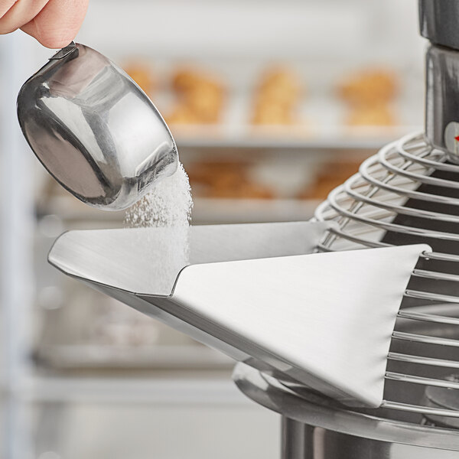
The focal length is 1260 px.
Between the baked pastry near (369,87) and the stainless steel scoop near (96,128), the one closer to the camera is the stainless steel scoop.
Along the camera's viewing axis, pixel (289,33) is 228 cm out.
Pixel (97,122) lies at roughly 55 cm from the camera.
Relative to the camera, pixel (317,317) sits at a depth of 54 cm.
